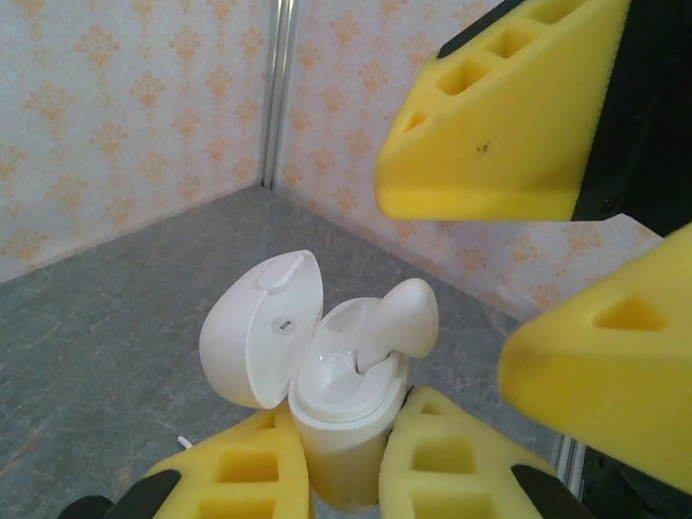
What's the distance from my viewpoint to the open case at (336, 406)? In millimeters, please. 73
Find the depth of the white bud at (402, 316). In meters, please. 0.081
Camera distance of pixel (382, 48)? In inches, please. 28.4
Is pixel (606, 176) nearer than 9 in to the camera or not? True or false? true
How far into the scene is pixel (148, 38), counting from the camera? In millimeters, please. 606
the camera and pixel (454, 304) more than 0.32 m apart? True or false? true
